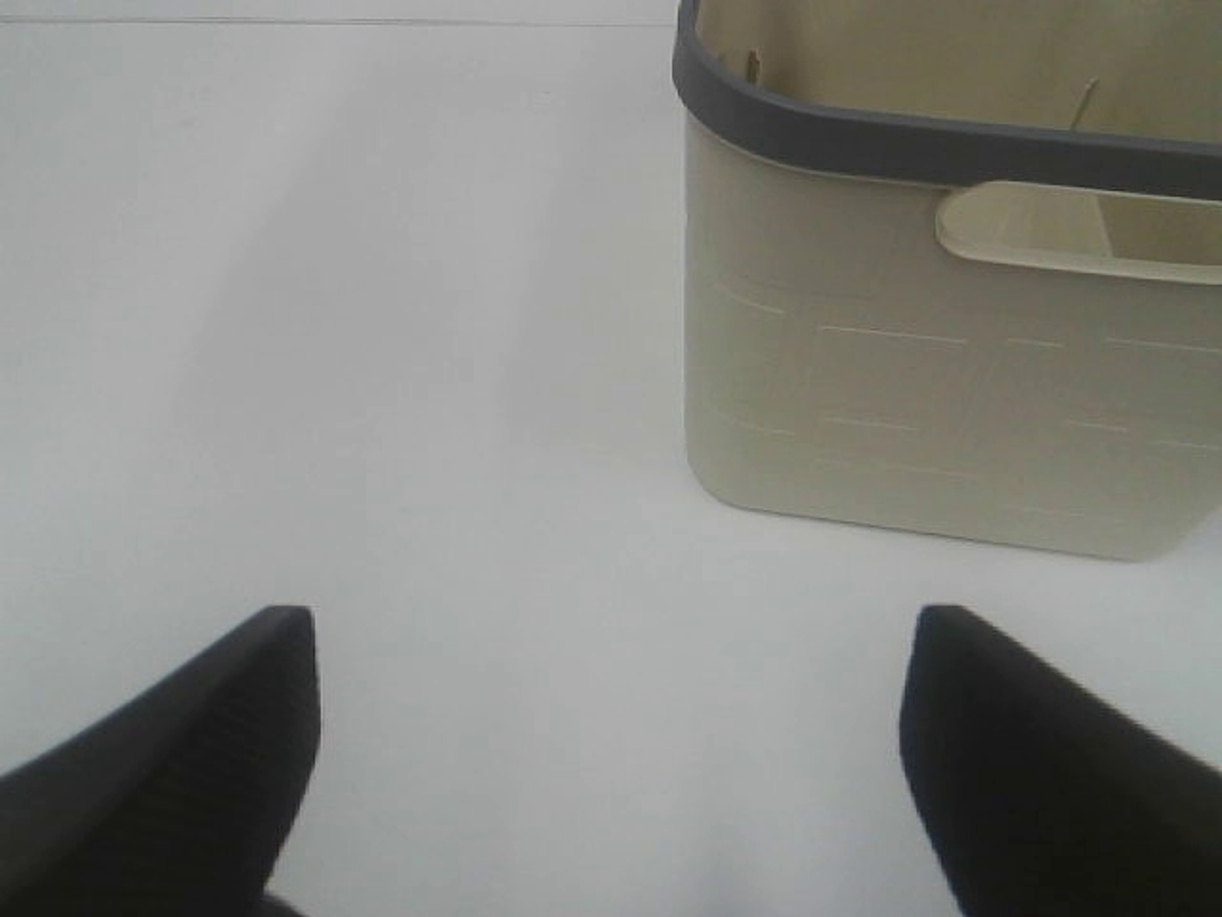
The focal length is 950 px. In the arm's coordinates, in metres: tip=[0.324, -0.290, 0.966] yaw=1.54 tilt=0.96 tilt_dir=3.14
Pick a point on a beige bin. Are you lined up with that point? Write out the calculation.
Beige bin: pixel (898, 383)
Spot straight below the gripper: below the picture
Offset right in the picture ≈ 0.097 m
Offset up in the picture ≈ 0.153 m
Picture right, in the arm's axes = (cos(yaw), sin(yaw)) = (cos(1.54), sin(1.54)) = (0.031, 1.000)
Picture up, in the arm's axes = (-sin(yaw), cos(yaw)) = (-1.000, 0.031)
Move = offset right × picture right + offset up × picture up = 0.097 × (0.031, 1.000) + 0.153 × (-1.000, 0.031) = (-0.150, 0.102) m
New position = tip + move = (0.324, -0.290) + (-0.150, 0.102) = (0.174, -0.188) m
Distance to move = √((-0.150)² + 0.102²) = 0.181 m
Lined up (within 0.02 m)? 0.181 ≥ 0.02, so no
